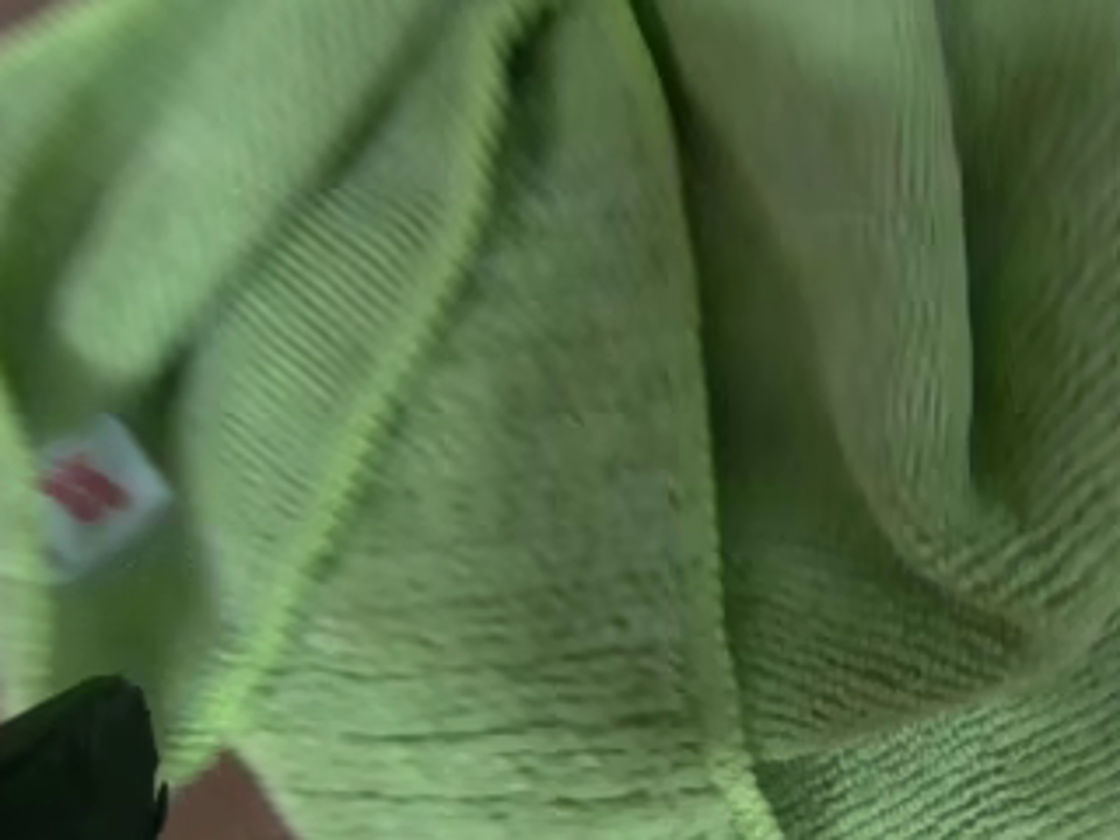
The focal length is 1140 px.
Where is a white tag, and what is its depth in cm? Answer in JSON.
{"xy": [103, 488], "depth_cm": 15.7}
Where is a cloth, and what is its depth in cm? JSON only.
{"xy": [890, 246], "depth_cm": 12.7}
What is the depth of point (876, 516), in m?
0.125
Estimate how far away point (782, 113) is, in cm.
13.7
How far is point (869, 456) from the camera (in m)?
0.126
